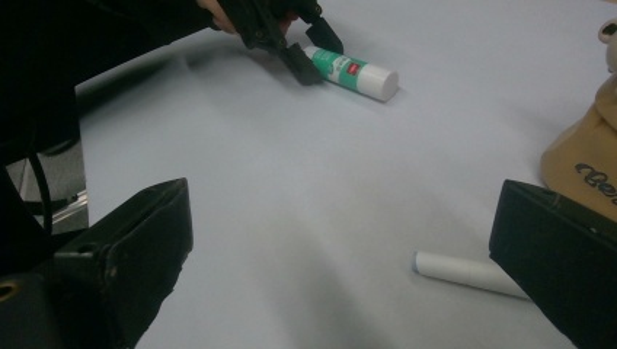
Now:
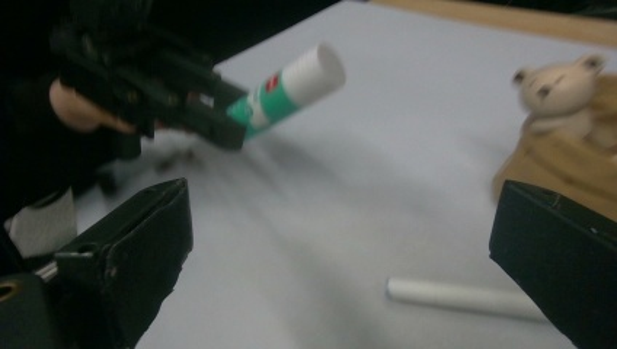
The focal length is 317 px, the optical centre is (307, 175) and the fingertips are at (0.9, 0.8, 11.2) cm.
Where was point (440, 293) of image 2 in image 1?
[474, 272]
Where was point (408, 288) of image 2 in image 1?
[437, 265]
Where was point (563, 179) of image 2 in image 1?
out of view
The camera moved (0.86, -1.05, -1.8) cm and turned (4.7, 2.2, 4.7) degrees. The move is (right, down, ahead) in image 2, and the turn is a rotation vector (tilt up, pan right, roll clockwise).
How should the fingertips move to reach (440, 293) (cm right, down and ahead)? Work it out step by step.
Match in image 1: (474, 272)
Lens distortion: small
Without the rotation = (474, 272) rotated by (-4.7, -2.2, -4.7) degrees = (471, 285)
Parallax in x = 471 − 440 = 31 px
Pixels from centre = 471 − 307 = 164 px
Depth = (focal length × move right − pixels from centre × move ahead) ÷ parallax = (317 × 0.86 − 164 × (-1.8)) ÷ 31 = (272.62 − (-295.2)) ÷ 31 = 567.82 ÷ 31 = 18.3 cm
Right of the camera = (x − centre x) × depth ÷ focal length = (440 − 307) × 18.3 ÷ 317 = 7.7 cm
Down from the camera = (y − centre y) × depth ÷ focal length = (293 − 175) × 18.3 ÷ 317 = 6.8 cm
Offset = (right, down, depth) − fingertips = (7.7, 6.8, 18.3) − (0.9, 0.8, 11.2) = (6.8, 6.0, 7.1) cm
Between the fingers? no
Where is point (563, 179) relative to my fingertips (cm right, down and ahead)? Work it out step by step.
Match in image 1: out of view, so can't triangulate
Estimated depth ≈ 15.3 cm
Right of the camera = (x − centre x) × depth ÷ focal length = (563 − 307) × 15.3 ÷ 317 = 12.4 cm
Down from the camera = (y − centre y) × depth ÷ focal length = (179 − 175) × 15.3 ÷ 317 = 0.2 cm
Offset = (right, down, depth) − fingertips = (12.4, 0.2, 15.3) − (0.9, 0.8, 11.2) = (11.5, -0.6, 4.1) cm
Between the fingers? no
